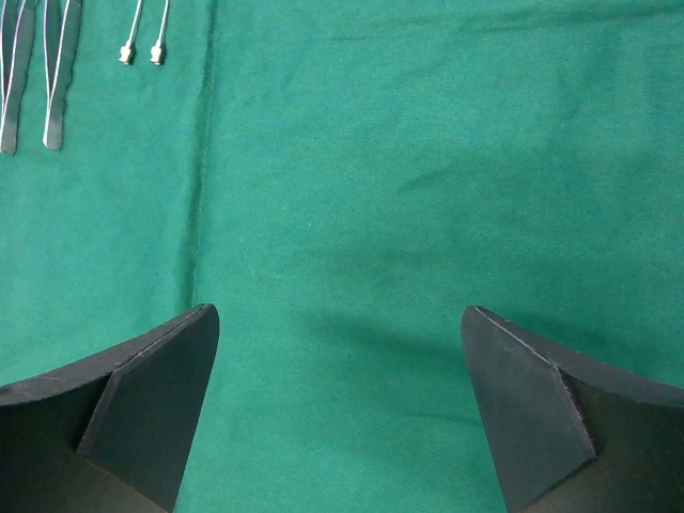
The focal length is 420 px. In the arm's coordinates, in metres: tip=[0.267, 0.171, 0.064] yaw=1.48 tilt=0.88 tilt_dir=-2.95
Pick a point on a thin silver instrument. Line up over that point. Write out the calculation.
Thin silver instrument: at (17, 29)
Where the gripper would land: (373, 288)
Gap right in the image ~ -0.232 m
Gap up in the image ~ 0.158 m
Image right, in the arm's axes = (cos(yaw), sin(yaw)) = (cos(1.48), sin(1.48)) = (0.091, 0.996)
Image up, in the arm's axes = (-sin(yaw), cos(yaw)) = (-0.996, 0.091)
Move = gap right * image right + gap up * image up = -0.232 * (0.091, 0.996) + 0.158 * (-0.996, 0.091) = (-0.178, -0.217) m
Goal = tip + move = (0.267, 0.171) + (-0.178, -0.217) = (0.089, -0.046) m
Length of the move = sqrt((-0.178)**2 + (-0.217)**2) = 0.281 m
Lined up before moving (within 0.02 m)? 0.281 >= 0.02, so no
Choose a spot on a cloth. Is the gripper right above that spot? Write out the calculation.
Cloth: at (338, 171)
Where the gripper would land: (373, 288)
Gap right in the image ~ -0.018 m
Gap up in the image ~ 0.059 m
Image right, in the arm's axes = (cos(yaw), sin(yaw)) = (cos(1.48), sin(1.48)) = (0.091, 0.996)
Image up, in the arm's axes = (-sin(yaw), cos(yaw)) = (-0.996, 0.091)
Move = gap right * image right + gap up * image up = -0.018 * (0.091, 0.996) + 0.059 * (-0.996, 0.091) = (-0.060, -0.013) m
Goal = tip + move = (0.267, 0.171) + (-0.060, -0.013) = (0.207, 0.158) m
Length of the move = sqrt((-0.060)**2 + (-0.013)**2) = 0.061 m
Lined up (within 0.02 m)? 0.061 >= 0.02, so no
